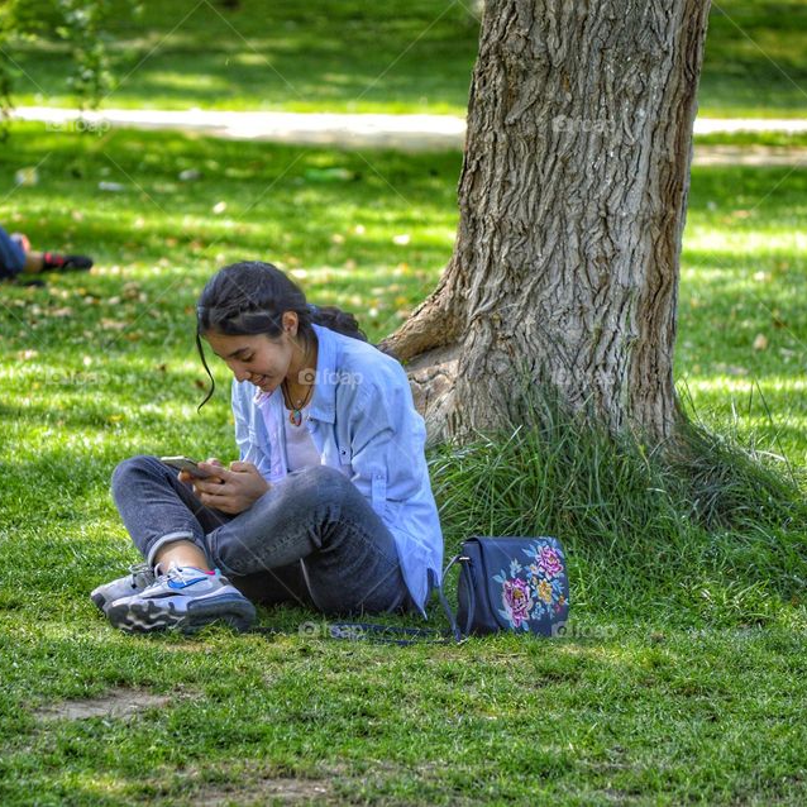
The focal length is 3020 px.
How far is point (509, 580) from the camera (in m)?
8.58
